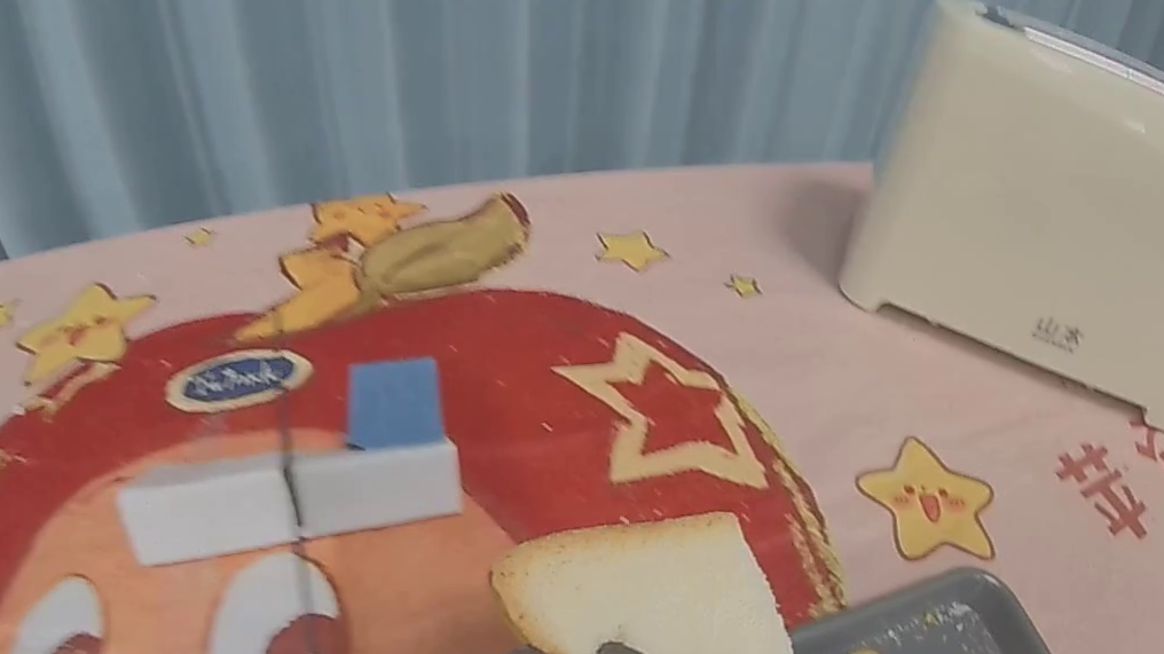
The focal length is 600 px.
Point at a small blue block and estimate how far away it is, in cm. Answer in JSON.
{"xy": [399, 392], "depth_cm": 24.9}
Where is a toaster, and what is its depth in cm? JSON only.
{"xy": [1078, 215], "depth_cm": 21.5}
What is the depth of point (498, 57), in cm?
79.9
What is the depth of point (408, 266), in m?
0.320
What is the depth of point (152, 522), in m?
0.174
